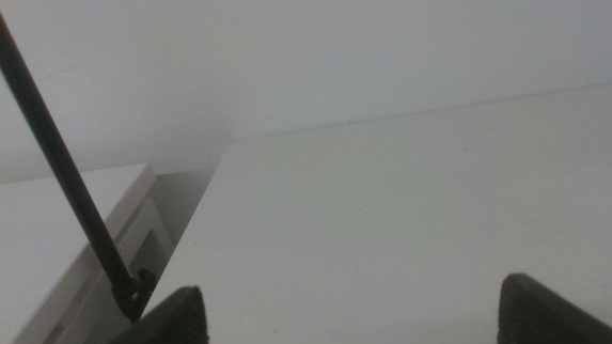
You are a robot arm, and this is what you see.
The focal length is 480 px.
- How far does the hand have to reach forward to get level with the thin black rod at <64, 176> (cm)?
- 28.2 centimeters.
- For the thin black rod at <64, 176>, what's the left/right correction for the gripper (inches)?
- Left 9.2 inches.
